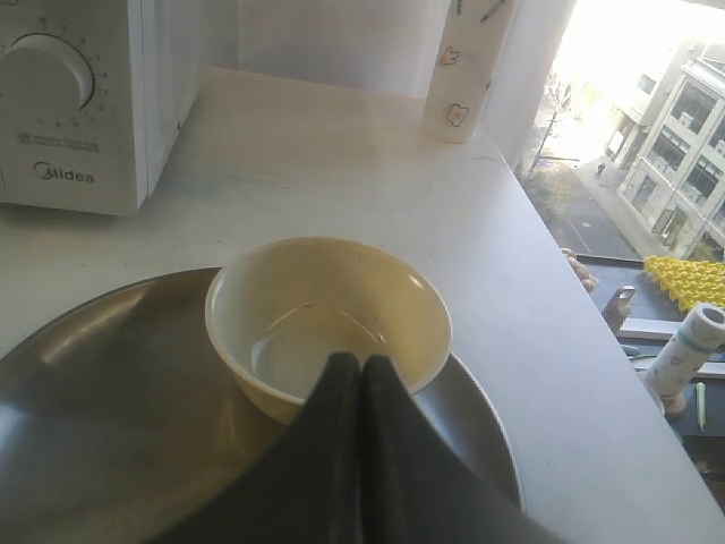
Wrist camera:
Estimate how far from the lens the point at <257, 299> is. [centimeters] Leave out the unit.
32.9
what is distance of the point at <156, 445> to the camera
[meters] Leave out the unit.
0.277
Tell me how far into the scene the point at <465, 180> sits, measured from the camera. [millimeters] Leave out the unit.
591
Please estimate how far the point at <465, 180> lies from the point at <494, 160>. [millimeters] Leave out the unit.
76
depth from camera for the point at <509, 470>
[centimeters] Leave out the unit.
28.1
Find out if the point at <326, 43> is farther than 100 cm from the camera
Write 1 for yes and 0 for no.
0
